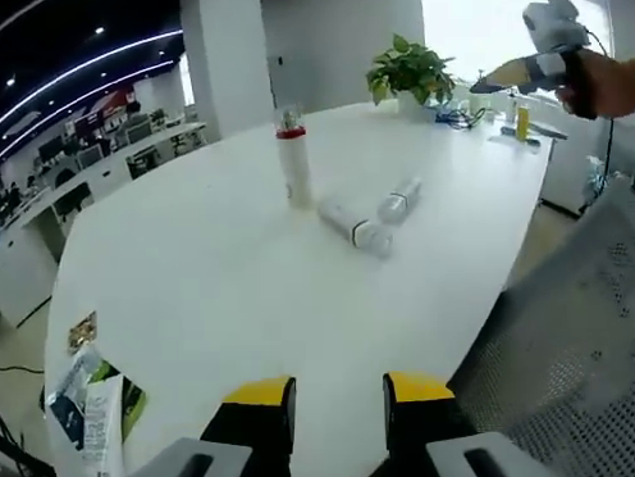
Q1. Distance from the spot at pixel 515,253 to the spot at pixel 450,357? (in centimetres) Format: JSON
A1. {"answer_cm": 19.0}

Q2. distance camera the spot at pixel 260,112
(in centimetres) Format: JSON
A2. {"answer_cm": 275.7}

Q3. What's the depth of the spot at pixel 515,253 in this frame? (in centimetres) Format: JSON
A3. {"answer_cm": 28.3}

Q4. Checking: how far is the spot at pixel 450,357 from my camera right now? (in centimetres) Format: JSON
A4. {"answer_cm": 19.4}

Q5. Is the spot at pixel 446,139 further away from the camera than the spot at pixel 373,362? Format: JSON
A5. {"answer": true}

